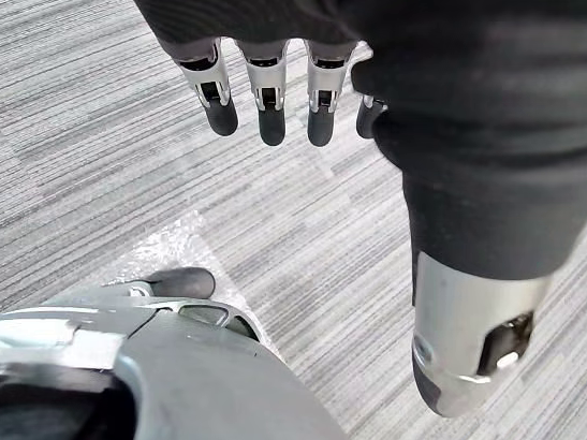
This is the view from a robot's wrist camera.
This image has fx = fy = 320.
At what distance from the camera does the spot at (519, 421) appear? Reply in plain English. Estimated at 68.9cm.
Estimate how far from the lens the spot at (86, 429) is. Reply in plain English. Depth: 14.0cm.
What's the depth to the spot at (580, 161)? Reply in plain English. Roughly 5.2cm from the viewpoint.
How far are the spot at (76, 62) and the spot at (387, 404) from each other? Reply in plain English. They're about 86.6cm apart.
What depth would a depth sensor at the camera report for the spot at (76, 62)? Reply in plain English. I'd estimate 59.9cm.
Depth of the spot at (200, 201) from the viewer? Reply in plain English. 61.2cm from the camera.
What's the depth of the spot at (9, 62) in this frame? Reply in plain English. 57.5cm from the camera.
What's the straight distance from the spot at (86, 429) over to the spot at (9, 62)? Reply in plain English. 69.3cm or so.
